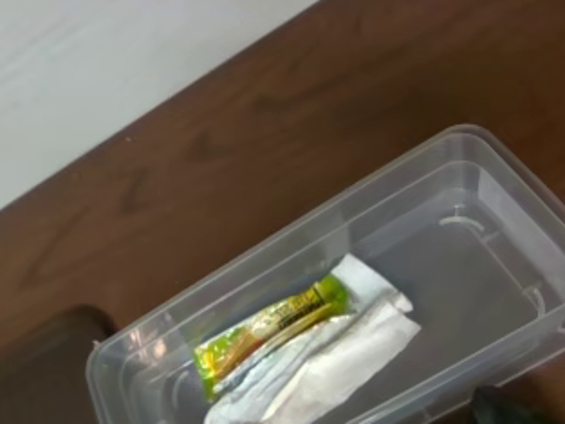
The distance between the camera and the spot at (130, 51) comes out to 55.1 centimetres.
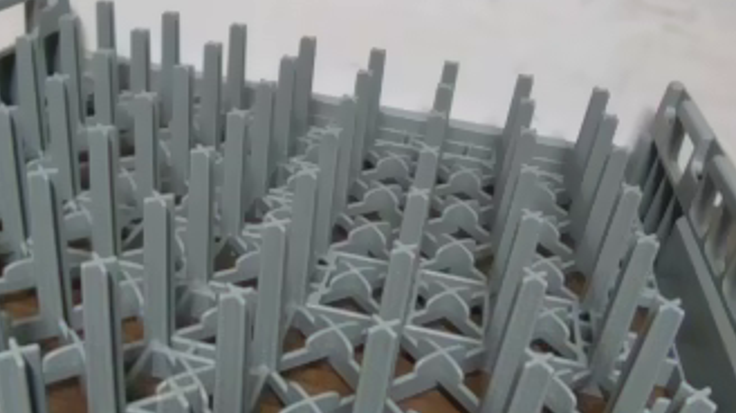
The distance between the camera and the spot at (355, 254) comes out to 42.3 centimetres.
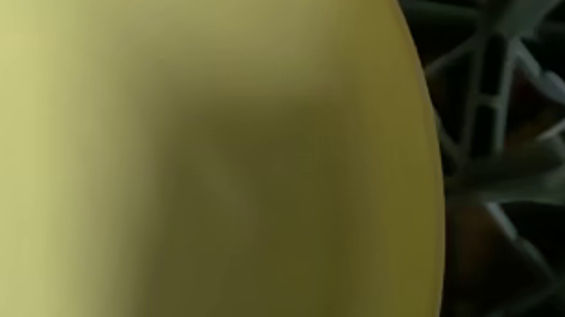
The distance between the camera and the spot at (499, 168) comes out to 18.7 centimetres.
